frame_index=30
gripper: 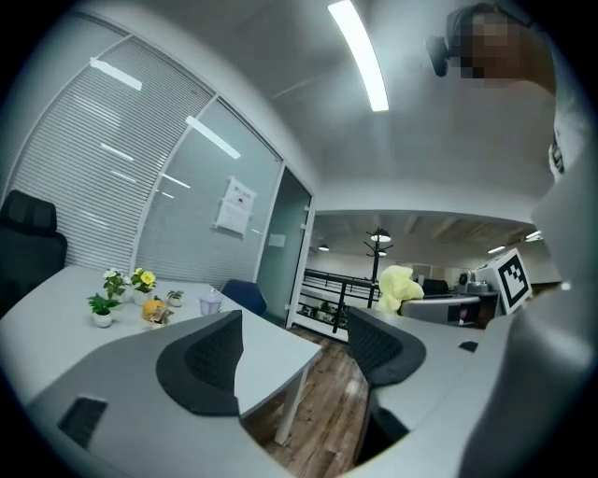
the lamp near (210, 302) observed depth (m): 0.36
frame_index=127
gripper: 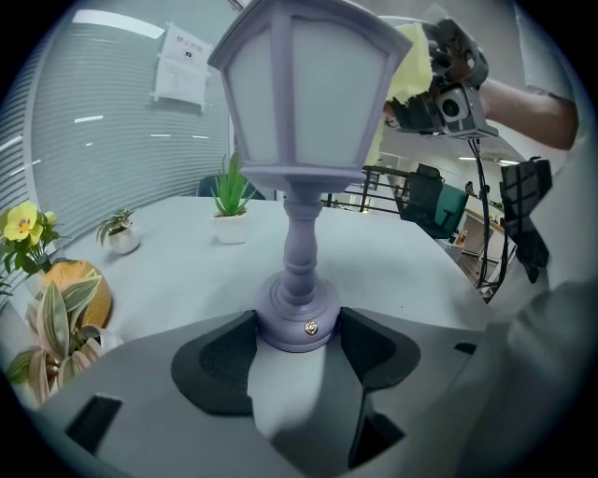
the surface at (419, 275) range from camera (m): 0.16
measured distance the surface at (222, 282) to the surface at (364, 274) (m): 0.17
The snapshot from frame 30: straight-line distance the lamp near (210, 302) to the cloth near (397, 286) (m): 0.46
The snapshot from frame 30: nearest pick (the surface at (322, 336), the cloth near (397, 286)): cloth near (397, 286)
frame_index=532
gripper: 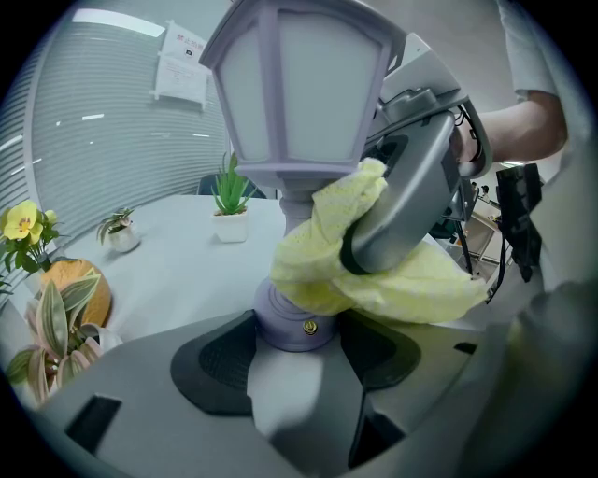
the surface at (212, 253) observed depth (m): 0.18
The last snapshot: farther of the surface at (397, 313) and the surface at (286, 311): surface at (286, 311)
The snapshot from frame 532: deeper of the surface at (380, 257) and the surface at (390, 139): surface at (390, 139)
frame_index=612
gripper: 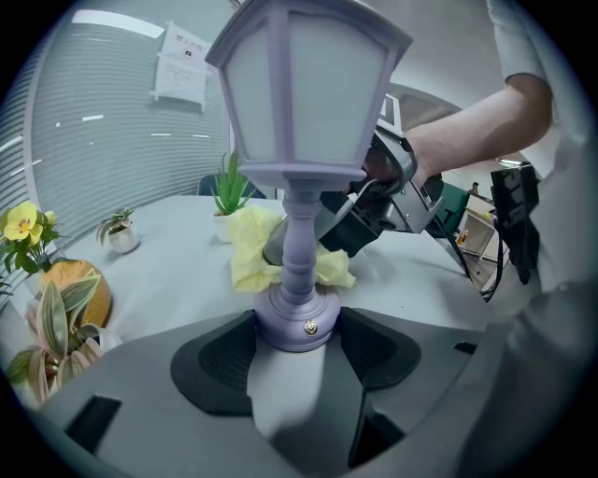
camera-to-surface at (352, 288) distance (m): 0.14
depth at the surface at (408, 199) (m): 0.10
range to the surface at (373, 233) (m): 0.13
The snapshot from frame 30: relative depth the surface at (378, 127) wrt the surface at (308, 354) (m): 1.28
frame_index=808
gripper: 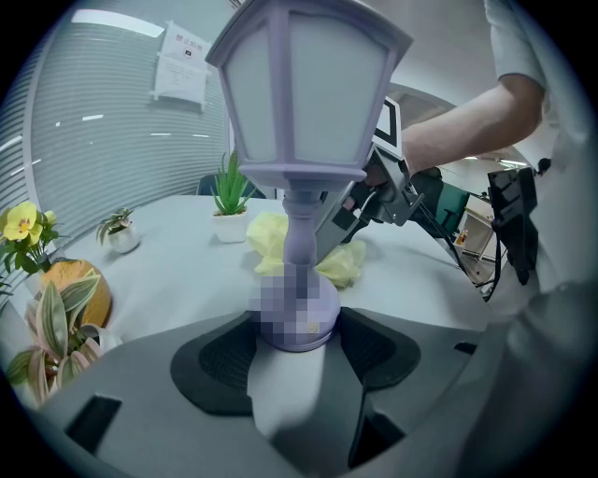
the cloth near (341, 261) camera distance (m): 0.14
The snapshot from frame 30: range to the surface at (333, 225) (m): 3.97
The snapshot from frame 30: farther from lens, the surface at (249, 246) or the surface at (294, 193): surface at (294, 193)
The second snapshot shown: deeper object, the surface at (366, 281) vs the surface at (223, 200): surface at (223, 200)
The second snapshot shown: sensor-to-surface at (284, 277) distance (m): 0.10
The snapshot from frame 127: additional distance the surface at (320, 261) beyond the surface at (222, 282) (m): 0.04
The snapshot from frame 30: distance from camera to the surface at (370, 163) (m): 2.33
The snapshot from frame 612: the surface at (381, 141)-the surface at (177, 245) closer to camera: surface at (381, 141)
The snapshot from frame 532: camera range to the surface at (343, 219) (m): 0.06
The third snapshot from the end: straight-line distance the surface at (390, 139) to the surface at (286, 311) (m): 0.16
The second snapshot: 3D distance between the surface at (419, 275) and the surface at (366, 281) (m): 0.09
